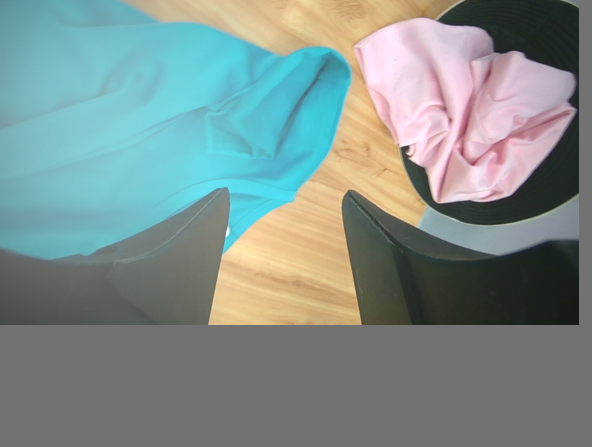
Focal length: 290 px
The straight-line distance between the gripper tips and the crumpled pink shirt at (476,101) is 283 mm.
